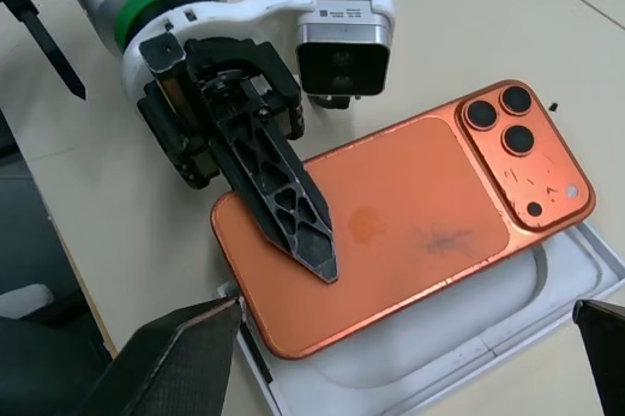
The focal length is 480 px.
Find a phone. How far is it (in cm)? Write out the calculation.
Location: (444, 193)
Edge pixels: (368, 137), (439, 289)
Size in the image = sqrt((439 - 368)^2 + (289 - 137)^2) = 168 px
Physical size ≈ 7.5 cm
Depth = focal length * physical size / size in the image = 480 * 7.5 / 168 = 21.4 cm
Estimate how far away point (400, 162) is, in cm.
20.9
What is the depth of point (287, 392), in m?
0.22
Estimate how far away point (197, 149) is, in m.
0.18
